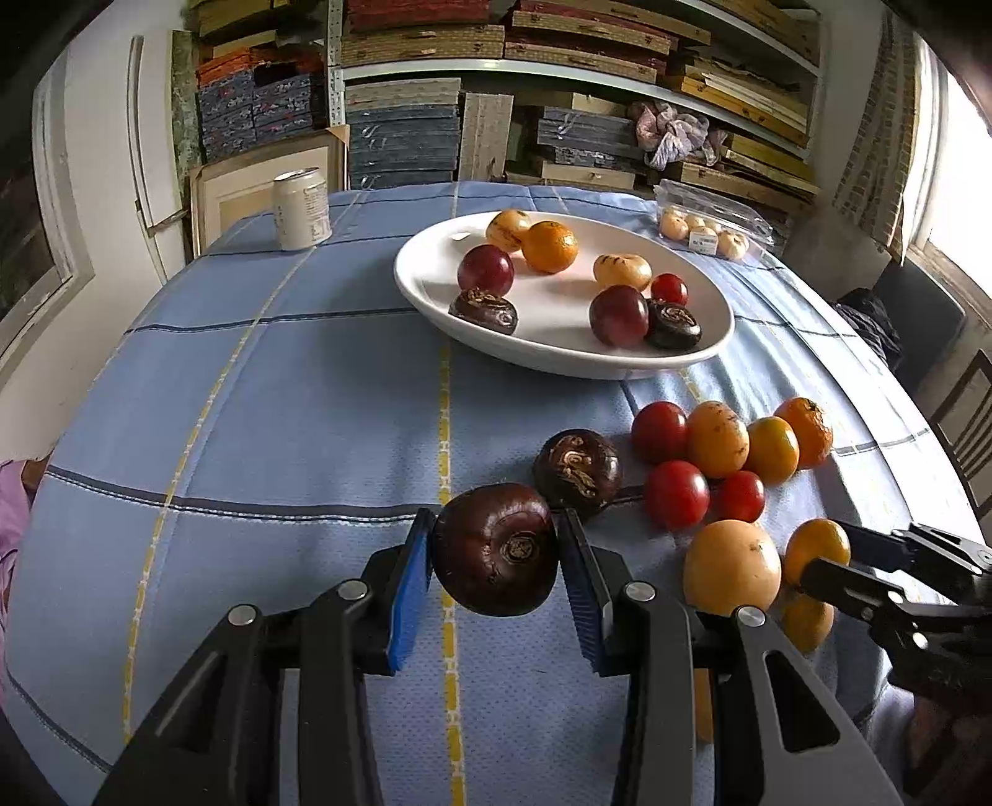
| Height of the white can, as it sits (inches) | 3.3 |
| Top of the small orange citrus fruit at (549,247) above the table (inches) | 1.8 |
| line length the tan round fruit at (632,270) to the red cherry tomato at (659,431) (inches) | 5.9 |
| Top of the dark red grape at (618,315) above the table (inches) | 1.8 |
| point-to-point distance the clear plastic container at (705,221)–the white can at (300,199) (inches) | 20.9 |
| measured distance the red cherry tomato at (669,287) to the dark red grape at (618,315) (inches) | 3.3 |
